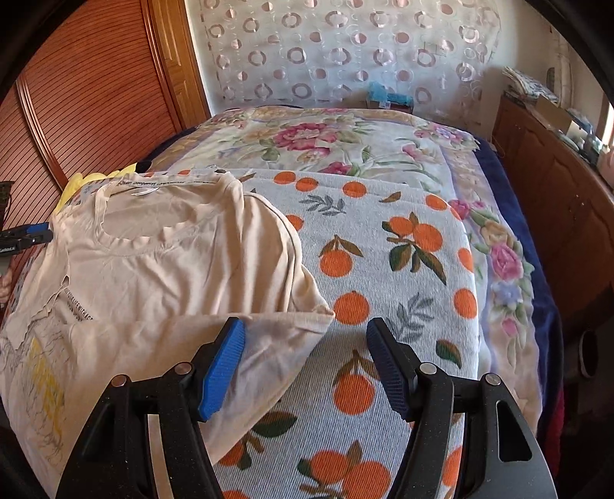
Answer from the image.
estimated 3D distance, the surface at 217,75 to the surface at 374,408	92 in
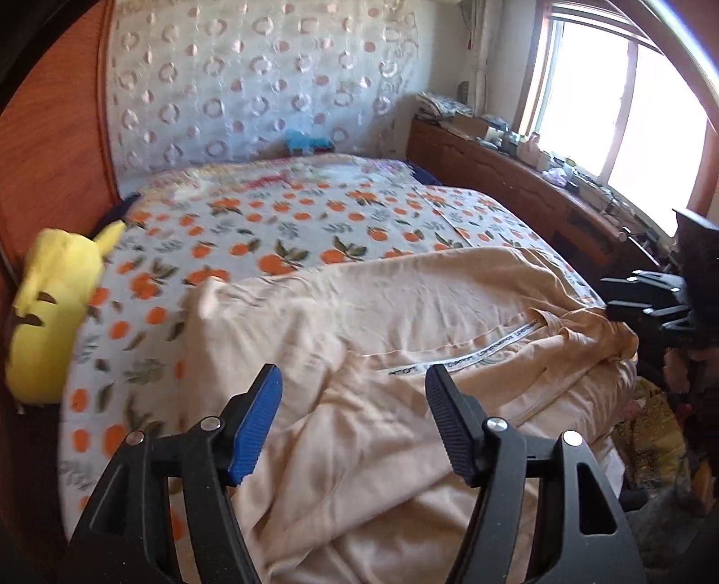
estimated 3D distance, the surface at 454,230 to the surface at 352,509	14 in
